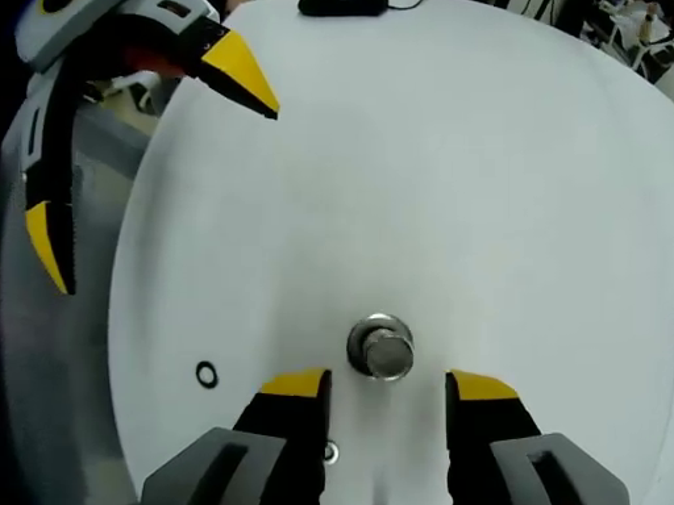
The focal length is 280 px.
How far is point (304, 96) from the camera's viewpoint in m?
0.21

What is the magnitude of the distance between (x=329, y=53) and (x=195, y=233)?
20.5cm

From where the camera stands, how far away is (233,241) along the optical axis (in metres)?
0.18

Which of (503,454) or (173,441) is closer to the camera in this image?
(503,454)

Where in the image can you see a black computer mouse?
[341,0]

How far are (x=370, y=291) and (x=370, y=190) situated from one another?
6.6 centimetres

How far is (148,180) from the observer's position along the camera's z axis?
0.681 ft

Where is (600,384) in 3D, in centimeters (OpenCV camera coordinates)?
(19.7, 10.5, 12.3)

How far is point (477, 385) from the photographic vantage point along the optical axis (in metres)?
0.08

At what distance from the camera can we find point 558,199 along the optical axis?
16.5 cm

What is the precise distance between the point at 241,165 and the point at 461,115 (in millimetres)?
177

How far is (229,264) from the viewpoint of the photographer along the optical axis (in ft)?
0.58

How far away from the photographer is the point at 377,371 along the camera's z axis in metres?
0.09

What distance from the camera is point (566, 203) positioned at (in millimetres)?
163

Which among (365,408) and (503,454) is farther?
(365,408)

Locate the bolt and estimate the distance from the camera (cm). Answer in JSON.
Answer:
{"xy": [381, 349], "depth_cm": 9.4}

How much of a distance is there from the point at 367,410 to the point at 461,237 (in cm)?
12.3

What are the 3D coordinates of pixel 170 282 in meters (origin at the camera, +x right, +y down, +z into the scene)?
(-0.124, 0.021, 0.179)
